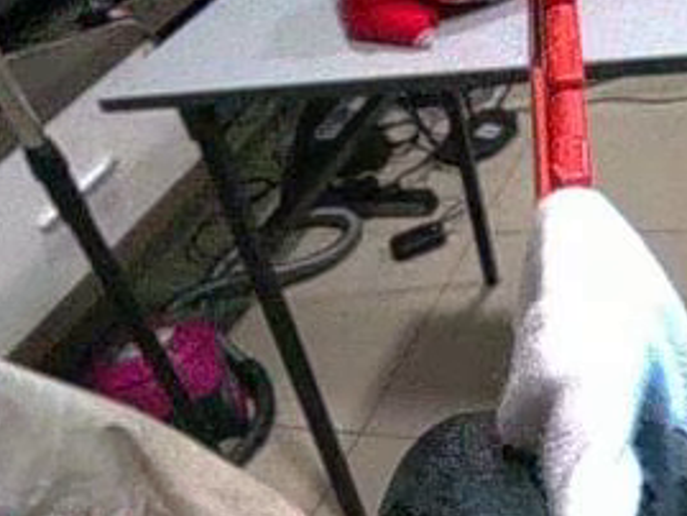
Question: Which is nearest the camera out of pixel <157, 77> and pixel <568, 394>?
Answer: Pixel <568, 394>.

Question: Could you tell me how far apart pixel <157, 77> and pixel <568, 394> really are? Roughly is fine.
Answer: 40 inches.

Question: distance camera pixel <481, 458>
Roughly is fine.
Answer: 3 inches.

